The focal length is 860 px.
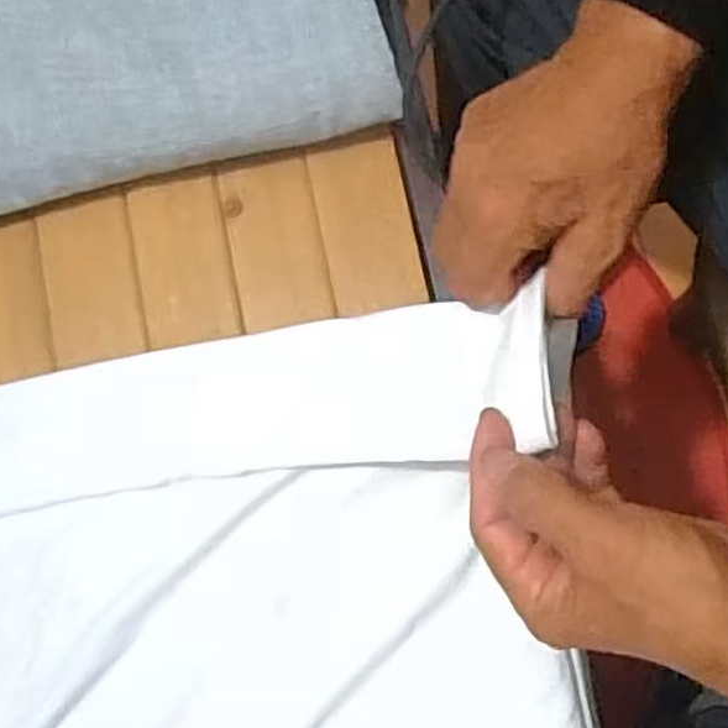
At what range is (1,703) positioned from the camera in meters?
0.465

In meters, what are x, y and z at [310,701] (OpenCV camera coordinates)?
(-0.021, 0.162, 0.437)

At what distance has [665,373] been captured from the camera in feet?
2.545

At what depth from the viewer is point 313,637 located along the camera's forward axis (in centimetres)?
44.0

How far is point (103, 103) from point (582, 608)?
34.3 centimetres

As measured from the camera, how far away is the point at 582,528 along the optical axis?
1.004 feet

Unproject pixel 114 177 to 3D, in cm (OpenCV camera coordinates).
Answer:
(-12.3, -9.8, 48.5)

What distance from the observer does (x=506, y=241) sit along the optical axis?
0.361 m

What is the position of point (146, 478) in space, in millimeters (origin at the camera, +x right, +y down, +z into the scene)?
(-102, 57, 468)

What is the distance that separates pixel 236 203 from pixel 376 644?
24.3 cm

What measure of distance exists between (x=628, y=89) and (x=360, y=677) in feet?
0.983

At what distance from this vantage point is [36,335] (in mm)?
505

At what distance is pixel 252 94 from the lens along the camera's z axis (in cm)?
46.1

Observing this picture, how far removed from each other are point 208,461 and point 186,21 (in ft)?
0.749

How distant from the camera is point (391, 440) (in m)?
0.424

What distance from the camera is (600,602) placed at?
313 millimetres

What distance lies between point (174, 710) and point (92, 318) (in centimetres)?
20.5
